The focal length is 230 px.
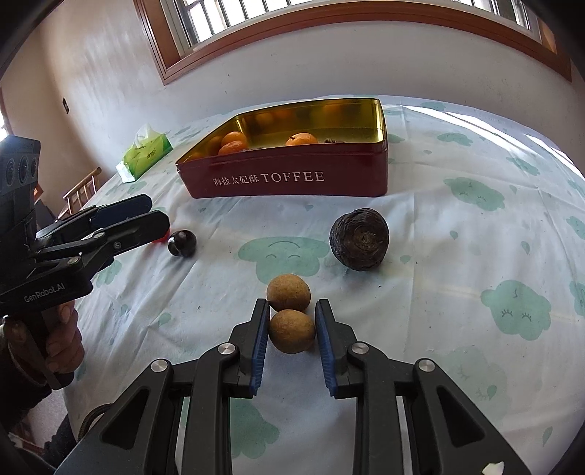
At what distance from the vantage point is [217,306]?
0.149 meters

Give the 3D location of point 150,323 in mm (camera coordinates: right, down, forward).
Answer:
(-115, 60, 150)

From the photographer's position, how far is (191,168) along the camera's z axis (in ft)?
0.732

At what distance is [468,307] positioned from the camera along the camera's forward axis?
10.3 cm

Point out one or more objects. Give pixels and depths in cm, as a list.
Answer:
- tabletop (457,292): 11.1 cm
- tan round fruit (291,331): 10.2 cm
- red toffee tin (293,179): 19.9 cm

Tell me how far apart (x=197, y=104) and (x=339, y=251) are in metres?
0.970

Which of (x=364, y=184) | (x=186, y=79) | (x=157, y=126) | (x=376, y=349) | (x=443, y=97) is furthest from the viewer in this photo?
(x=157, y=126)

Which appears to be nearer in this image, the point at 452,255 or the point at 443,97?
the point at 452,255

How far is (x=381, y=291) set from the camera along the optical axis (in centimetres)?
12.8

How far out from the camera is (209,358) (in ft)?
0.230

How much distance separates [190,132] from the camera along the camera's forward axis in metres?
0.555

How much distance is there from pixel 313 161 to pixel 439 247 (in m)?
0.121

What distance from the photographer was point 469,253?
0.410ft

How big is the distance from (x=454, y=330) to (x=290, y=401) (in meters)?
0.099

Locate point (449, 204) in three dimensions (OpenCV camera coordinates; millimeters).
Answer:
(139, -39, 159)

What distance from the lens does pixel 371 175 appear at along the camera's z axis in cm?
17.2

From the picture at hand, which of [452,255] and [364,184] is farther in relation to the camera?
[364,184]

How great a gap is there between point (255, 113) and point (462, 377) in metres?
0.411
